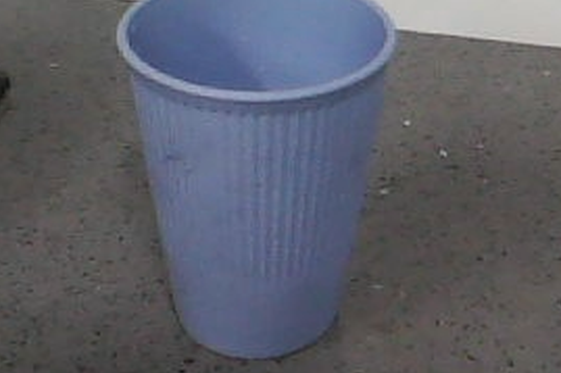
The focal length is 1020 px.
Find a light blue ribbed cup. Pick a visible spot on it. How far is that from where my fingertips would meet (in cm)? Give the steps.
Where the fingertips would meet: at (364, 332), depth ≈ 11.7 cm
Light blue ribbed cup: at (259, 67), depth ≈ 34.8 cm
Ahead = object depth - fingertip depth = 34.8 - 11.7 = 23.1 cm
Right of the fingertips ≈ -3.4 cm
Down from the fingertips ≈ -2.8 cm
Total distance = sqrt(ahead^2 + right^2 + down^2) = sqrt(23.1^2 + (-3.4)^2 + (-2.8)^2) = 23.5 cm
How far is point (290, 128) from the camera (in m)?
0.275
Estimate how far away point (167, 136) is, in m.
0.286
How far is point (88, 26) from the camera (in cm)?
53.0
